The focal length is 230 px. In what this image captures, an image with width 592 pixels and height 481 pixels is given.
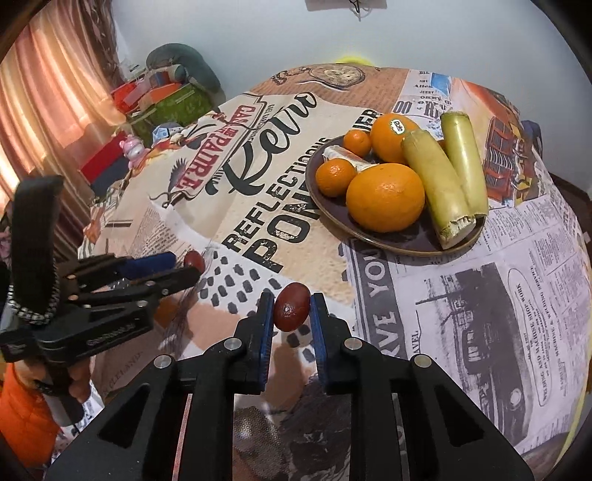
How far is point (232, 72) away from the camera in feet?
3.754

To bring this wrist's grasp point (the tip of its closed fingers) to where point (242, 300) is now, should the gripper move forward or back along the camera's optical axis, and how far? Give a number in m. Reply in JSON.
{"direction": "forward", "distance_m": 0.047}

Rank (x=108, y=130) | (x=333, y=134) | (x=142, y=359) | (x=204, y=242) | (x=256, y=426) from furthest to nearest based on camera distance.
(x=108, y=130)
(x=333, y=134)
(x=204, y=242)
(x=142, y=359)
(x=256, y=426)

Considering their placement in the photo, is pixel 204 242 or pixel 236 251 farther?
pixel 204 242

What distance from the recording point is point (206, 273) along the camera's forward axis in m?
0.199

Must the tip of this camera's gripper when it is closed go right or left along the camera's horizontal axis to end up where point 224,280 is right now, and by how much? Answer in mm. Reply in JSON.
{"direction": "left", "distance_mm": 56}

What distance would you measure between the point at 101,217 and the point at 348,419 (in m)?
0.699

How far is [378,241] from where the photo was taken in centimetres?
16.3

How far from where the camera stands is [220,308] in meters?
0.176

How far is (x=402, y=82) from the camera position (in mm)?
370

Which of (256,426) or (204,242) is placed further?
(204,242)

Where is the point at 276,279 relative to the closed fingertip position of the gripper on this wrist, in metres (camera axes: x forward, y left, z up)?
(0.052, 0.011, 0.010)

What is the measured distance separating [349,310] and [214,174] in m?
0.237

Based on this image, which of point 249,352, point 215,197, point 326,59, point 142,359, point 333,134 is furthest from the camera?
point 326,59

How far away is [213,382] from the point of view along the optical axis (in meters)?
0.059

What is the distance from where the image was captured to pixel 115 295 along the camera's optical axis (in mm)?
113

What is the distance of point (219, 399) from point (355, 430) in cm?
3.9

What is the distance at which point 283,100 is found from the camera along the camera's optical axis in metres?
0.385

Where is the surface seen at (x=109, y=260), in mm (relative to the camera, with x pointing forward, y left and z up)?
(159, 161, -14)

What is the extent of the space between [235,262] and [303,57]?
1326 mm

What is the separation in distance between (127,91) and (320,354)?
5.993ft

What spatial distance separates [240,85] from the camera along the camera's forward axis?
1222 mm

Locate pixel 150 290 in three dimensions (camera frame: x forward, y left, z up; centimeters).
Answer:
(13.2, 9.3, -3.0)

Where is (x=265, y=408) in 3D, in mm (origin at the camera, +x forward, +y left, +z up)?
(118, 15, -103)

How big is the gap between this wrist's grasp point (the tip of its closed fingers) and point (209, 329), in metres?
0.078

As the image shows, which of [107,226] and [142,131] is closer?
[107,226]

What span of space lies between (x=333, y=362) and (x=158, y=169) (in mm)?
371
